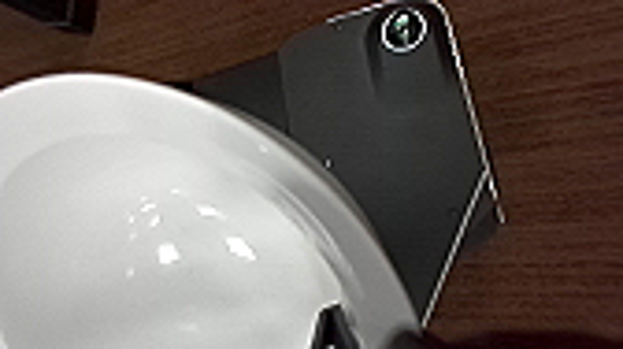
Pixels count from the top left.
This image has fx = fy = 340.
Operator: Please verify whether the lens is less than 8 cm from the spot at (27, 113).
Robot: nope
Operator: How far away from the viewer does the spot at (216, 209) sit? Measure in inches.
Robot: approx. 5.9 in
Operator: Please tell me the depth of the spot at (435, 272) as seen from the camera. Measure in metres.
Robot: approx. 0.359 m
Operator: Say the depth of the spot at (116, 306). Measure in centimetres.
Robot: approx. 15.9 cm
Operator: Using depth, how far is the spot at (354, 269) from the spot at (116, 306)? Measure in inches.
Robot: approx. 4.6 in
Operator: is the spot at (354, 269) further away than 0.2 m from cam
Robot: nope
